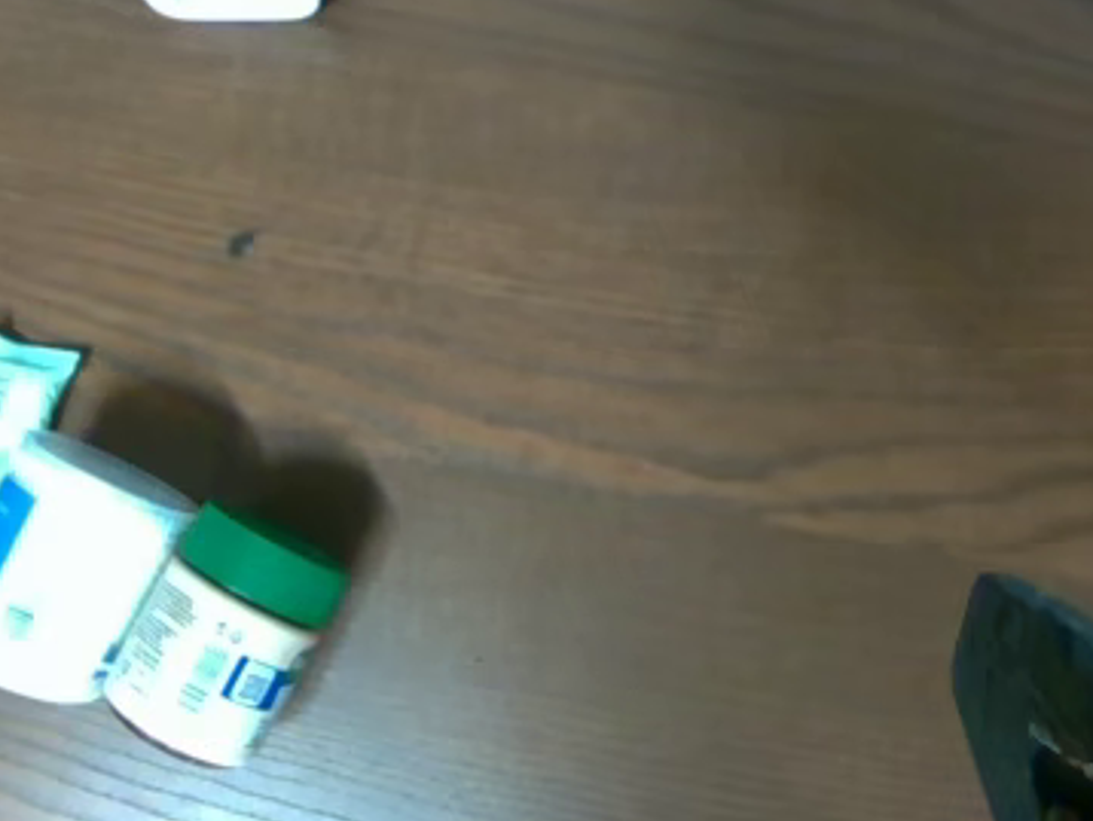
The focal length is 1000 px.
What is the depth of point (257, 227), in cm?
47.5
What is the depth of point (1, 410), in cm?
44.0
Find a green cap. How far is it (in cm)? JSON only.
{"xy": [254, 560], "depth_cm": 37.2}
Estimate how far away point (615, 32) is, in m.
0.483
